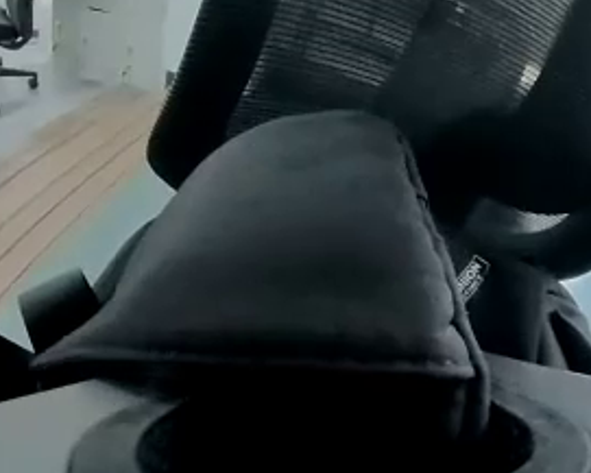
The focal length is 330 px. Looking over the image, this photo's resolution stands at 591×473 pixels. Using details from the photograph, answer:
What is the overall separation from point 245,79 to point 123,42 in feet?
6.092

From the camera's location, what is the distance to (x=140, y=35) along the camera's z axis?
1486 millimetres

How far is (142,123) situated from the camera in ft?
4.631

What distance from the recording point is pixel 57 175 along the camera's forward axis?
3.518 feet

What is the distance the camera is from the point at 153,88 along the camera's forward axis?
65.70 inches

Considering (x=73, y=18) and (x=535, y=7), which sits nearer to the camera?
(x=535, y=7)

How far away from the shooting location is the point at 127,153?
1218mm

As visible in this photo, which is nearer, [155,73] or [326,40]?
[326,40]

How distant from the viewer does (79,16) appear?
4.825ft

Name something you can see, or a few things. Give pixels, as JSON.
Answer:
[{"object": "bag", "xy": [282, 247]}]

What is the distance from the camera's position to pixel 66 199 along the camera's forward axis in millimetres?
993

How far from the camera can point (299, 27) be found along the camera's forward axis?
0.633ft

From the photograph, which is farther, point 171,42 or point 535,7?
point 171,42

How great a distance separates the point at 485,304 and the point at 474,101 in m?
0.150

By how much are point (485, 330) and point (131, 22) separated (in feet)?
6.504

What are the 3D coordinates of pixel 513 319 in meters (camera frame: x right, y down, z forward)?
(0.139, 0.057, 0.187)

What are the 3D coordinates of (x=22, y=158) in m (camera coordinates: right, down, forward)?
(-1.117, -0.283, 1.130)

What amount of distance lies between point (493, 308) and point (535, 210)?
139 millimetres
